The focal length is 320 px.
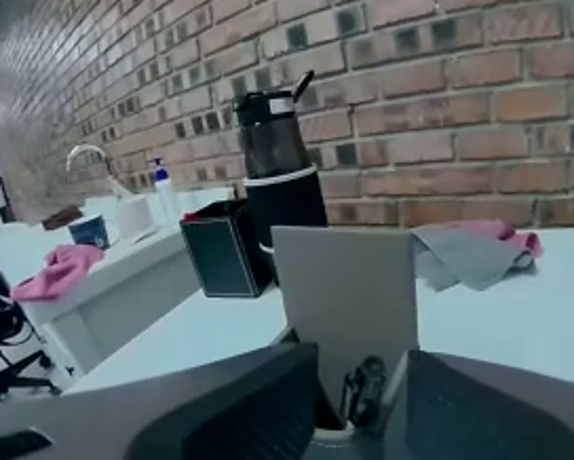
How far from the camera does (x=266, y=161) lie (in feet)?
1.18

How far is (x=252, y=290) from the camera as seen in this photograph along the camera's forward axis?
0.43m

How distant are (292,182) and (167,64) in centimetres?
66.2

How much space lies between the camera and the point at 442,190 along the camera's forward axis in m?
0.50

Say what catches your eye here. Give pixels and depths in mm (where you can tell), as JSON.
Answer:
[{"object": "dark pen", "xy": [364, 393]}, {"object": "holder", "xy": [347, 283], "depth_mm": 160}]

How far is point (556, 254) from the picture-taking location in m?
0.31

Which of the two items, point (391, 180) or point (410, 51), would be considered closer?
point (410, 51)

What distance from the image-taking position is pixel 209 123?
30.36 inches

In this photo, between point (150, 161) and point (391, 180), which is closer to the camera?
point (391, 180)

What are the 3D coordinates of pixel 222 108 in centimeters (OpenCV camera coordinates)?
(-15.8, -27.8, 72.8)

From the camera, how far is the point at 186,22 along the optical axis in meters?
0.69

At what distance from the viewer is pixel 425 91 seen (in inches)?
17.74

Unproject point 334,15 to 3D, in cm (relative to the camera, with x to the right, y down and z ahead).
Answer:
(6.8, -37.5, 48.5)

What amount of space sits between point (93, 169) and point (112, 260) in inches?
36.74

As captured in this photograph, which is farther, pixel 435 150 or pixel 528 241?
pixel 435 150

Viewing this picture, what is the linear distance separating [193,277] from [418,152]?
54.4 centimetres

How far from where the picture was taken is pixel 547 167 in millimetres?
376

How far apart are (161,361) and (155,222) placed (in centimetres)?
45.6
